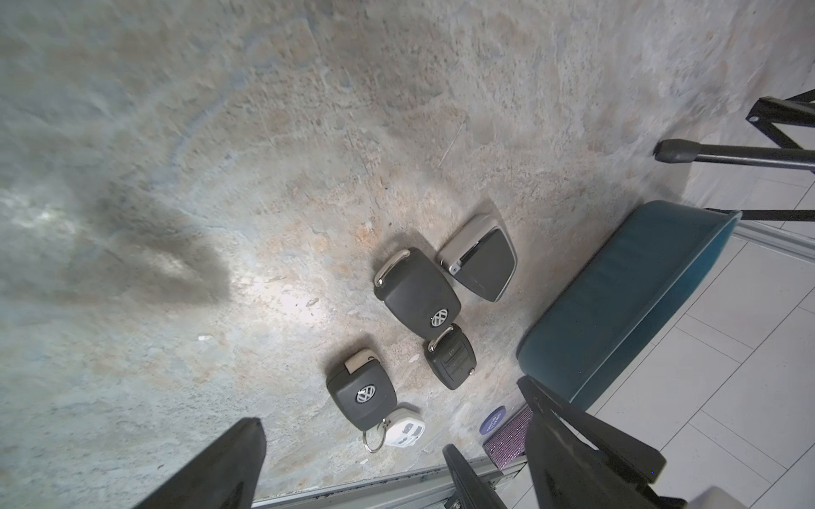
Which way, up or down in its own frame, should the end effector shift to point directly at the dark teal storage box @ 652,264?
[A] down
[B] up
A

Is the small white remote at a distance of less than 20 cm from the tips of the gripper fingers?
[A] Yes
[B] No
A

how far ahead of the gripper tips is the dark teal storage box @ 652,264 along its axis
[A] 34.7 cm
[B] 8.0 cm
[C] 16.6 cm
C

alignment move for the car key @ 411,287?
0.8 cm right / 1.5 cm up.

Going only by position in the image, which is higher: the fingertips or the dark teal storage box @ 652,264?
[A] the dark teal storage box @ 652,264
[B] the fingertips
A

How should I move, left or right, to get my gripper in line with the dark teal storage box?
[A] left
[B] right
B

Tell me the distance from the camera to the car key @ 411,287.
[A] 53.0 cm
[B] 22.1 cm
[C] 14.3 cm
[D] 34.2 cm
C

